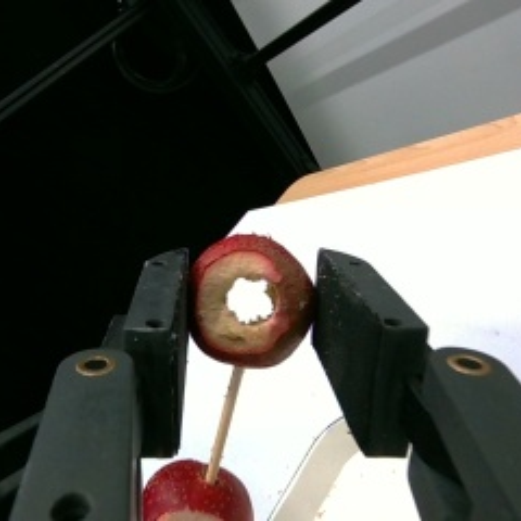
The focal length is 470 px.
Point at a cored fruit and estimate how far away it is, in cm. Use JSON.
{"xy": [255, 344], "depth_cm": 8.3}
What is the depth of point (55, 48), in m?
1.230
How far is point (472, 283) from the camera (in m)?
0.275
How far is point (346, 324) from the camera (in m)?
0.083
